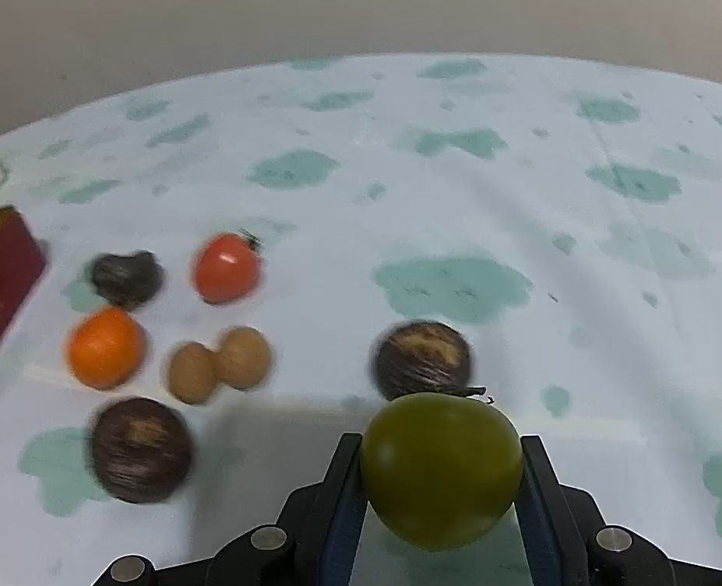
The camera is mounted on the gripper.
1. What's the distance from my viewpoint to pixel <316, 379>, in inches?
Approx. 7.5 inches
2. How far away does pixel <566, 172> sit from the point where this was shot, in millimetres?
Approx. 280 millimetres
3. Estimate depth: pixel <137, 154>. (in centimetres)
Approx. 40.0 centimetres
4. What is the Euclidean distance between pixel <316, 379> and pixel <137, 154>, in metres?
Approx. 0.328 metres
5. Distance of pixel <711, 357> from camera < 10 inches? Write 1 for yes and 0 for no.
1
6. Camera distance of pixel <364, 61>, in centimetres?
Approx. 48.9 centimetres
